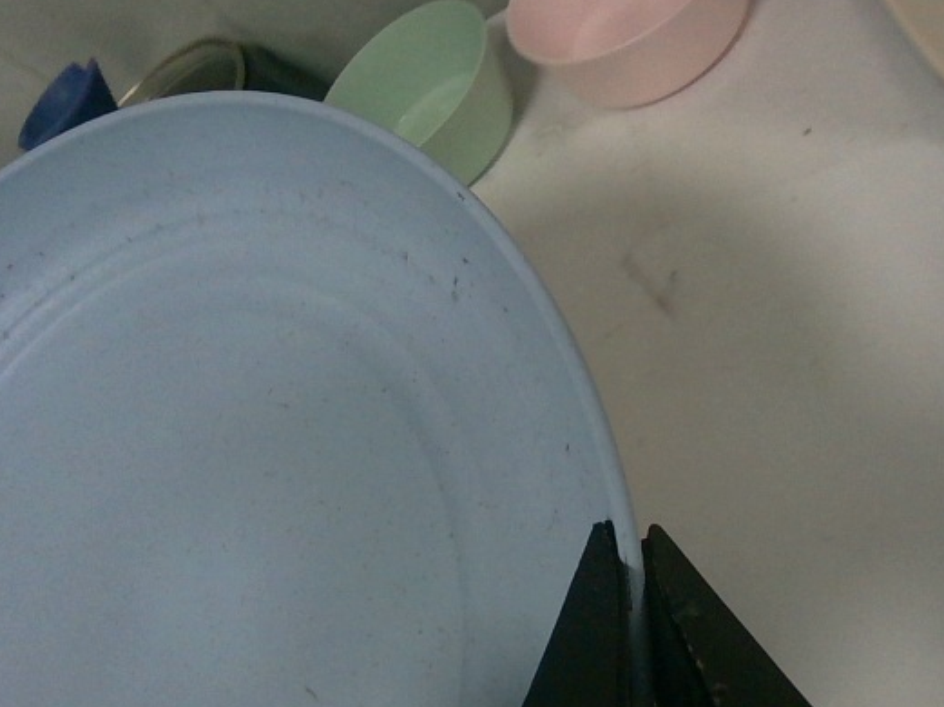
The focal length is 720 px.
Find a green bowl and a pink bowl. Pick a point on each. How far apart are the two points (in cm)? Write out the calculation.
Green bowl: at (421, 89), depth ≈ 42.0 cm
Pink bowl: at (629, 6), depth ≈ 37.0 cm
Gap in the image plane ≈ 11.8 cm
Depth gap = 42.0 − 37.0 = 5.0 cm
Total distance = √(gap in the image plane² + depth gap²) = √(11.8² + 5.0²) = 12.8 cm
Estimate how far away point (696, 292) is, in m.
0.284
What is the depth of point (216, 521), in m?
0.148
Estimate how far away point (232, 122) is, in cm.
14.6
